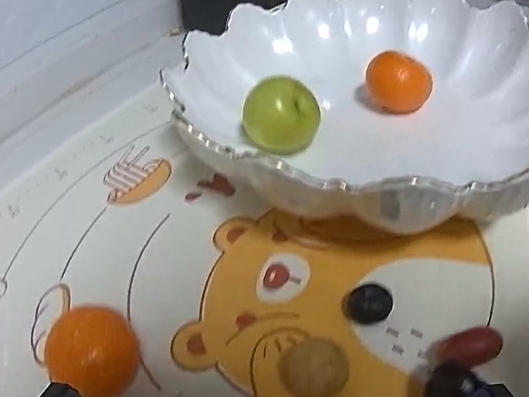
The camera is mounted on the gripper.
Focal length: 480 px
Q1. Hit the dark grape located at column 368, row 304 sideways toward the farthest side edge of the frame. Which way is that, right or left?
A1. left

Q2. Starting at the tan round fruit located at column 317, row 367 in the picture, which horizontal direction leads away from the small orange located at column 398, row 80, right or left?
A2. left

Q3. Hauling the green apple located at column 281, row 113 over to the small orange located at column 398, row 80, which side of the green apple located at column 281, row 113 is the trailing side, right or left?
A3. left

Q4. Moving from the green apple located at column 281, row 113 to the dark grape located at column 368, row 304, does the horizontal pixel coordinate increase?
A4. yes

